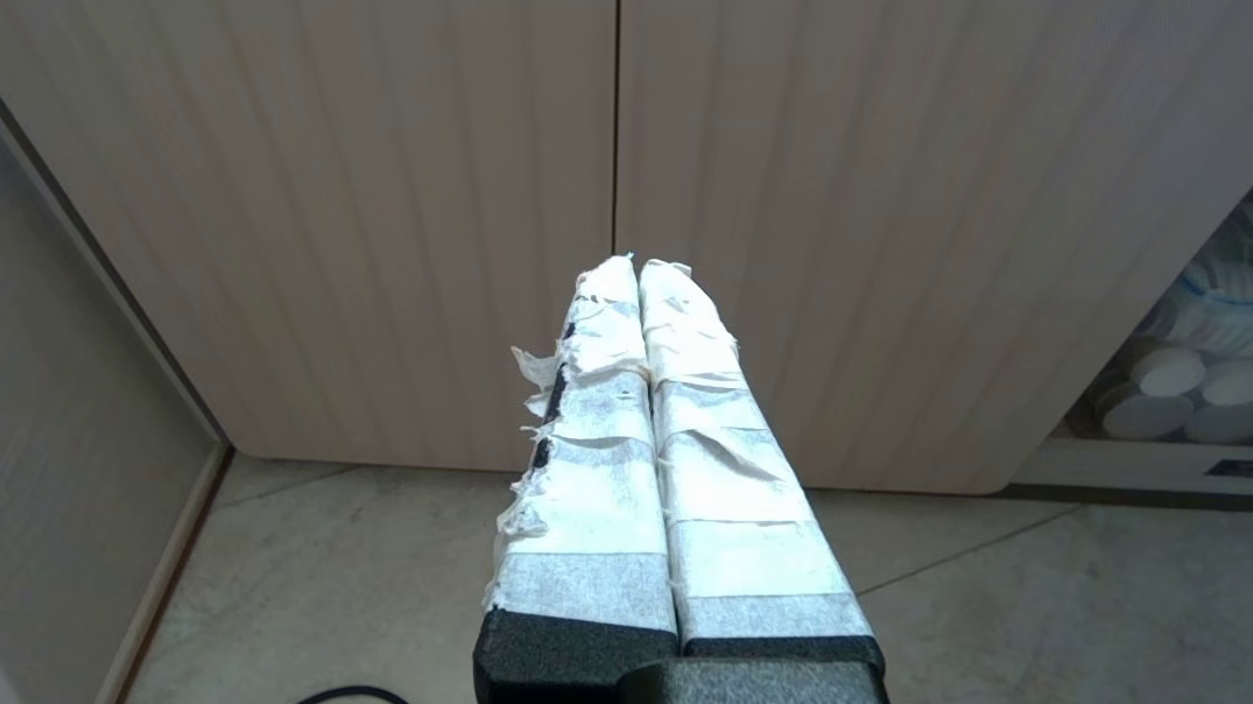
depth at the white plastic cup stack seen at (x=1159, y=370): 744 millimetres.
